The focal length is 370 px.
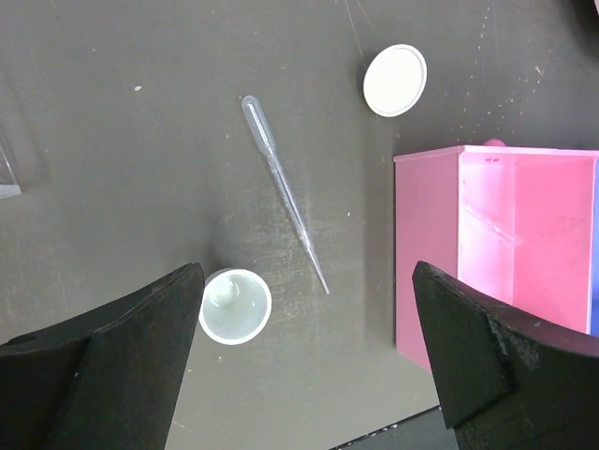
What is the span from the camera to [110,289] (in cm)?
22.5

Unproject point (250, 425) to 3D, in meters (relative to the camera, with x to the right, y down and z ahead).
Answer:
(-0.040, 0.148, 0.270)

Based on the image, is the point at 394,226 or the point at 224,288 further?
the point at 394,226

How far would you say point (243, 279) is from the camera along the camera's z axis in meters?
0.231

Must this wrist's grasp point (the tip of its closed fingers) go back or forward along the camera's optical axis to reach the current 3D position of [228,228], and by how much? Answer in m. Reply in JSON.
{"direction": "forward", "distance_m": 0.102}

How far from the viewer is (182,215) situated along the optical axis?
0.238 meters

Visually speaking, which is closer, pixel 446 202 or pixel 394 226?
pixel 446 202

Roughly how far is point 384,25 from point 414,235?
0.167 metres

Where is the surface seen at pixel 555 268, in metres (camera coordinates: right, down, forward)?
(0.227, 0.039, 0.326)

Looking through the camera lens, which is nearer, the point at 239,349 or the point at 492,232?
the point at 239,349

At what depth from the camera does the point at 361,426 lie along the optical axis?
31.1cm

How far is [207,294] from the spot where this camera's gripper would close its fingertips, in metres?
0.103

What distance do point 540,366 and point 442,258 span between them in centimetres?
19.8

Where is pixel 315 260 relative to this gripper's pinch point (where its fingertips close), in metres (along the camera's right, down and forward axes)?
(0.008, 0.007, 0.129)

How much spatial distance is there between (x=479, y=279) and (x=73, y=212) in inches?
13.22

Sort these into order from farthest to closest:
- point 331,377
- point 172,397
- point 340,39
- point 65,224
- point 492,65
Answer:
point 492,65
point 331,377
point 340,39
point 65,224
point 172,397

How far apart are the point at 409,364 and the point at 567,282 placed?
15.6cm

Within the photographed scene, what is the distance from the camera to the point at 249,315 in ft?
0.768

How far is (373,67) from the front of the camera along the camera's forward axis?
0.873 feet

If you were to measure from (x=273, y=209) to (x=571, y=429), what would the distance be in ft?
0.710

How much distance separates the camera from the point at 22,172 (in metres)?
0.202

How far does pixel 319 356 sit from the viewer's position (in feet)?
0.945

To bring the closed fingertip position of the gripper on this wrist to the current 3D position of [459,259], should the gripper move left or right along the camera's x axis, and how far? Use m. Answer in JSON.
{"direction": "right", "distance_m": 0.102}

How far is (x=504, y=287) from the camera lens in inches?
14.22

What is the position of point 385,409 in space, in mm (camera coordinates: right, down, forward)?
(71, 161, 320)

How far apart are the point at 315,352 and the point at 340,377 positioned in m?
0.033

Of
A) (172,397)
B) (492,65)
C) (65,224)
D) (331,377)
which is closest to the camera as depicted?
(172,397)
